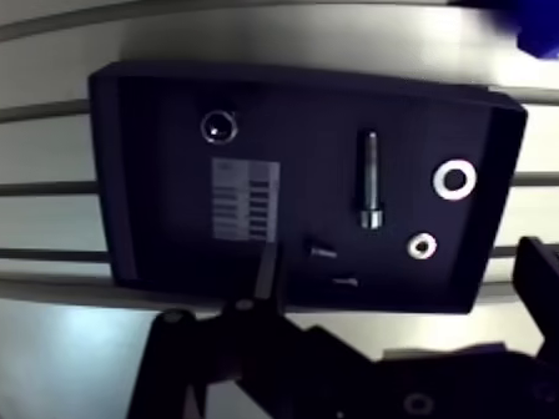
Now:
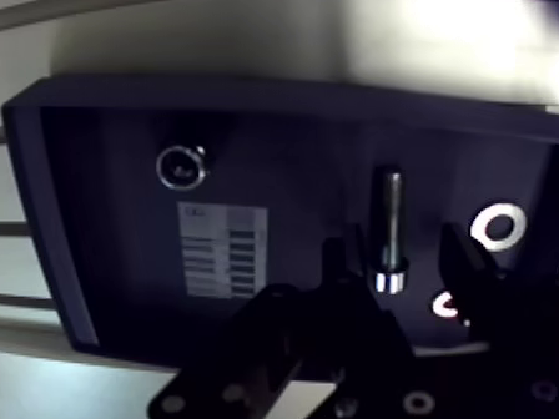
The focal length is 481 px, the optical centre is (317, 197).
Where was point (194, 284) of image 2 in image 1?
[219, 229]
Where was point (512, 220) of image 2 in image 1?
[464, 174]
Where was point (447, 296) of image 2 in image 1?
[420, 238]
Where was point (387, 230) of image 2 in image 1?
[367, 176]
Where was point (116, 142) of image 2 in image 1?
[168, 112]
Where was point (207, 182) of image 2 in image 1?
[238, 139]
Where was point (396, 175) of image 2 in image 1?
[373, 133]
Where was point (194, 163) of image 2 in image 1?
[229, 124]
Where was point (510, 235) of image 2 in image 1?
[464, 186]
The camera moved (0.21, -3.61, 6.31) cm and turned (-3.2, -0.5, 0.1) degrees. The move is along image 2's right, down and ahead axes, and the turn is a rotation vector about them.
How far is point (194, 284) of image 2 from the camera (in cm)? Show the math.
In image 1: (219, 229)
Lens distortion: small
Without the rotation = (219, 229) rotated by (3.2, 0.5, -0.1) degrees = (224, 202)
Disparity in y = 202 − 284 = -82 px
Pixels from centre = 202 − 197 = 5 px
Depth = (focal length × move down − pixels from centre × move ahead) / disparity = (481 × (-3.61) − 5 × 6.31) / (-82) = (-1736.41 − 31.55) / (-82) = -1767.96 / (-82) = 21.6 cm
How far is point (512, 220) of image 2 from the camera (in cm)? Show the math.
In image 1: (464, 174)
Lens distortion: too large to triangulate
Estimated depth ≈ 18.5 cm
